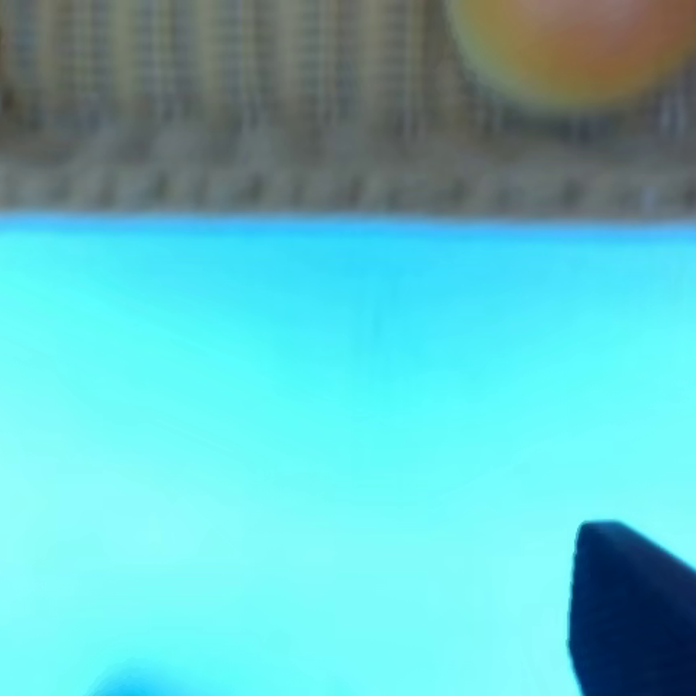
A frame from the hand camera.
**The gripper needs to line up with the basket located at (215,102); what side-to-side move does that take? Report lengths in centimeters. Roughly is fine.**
I'd say 1cm left.

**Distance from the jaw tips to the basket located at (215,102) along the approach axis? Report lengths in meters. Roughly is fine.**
Still 0.18m.

